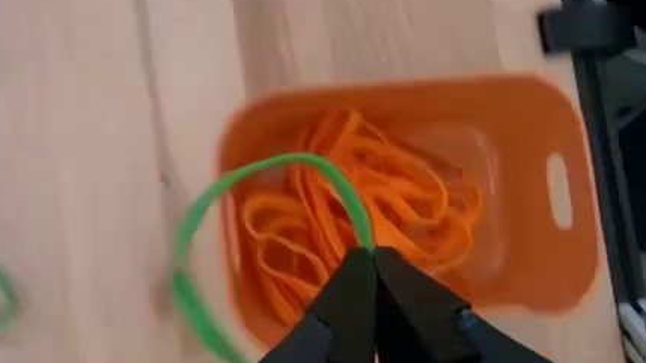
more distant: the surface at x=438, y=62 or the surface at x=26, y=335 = surface at x=438, y=62
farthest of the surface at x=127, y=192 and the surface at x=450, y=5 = surface at x=450, y=5
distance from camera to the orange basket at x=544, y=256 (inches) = 8.7
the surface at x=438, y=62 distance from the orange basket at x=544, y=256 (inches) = 4.4
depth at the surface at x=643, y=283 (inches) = 10.5
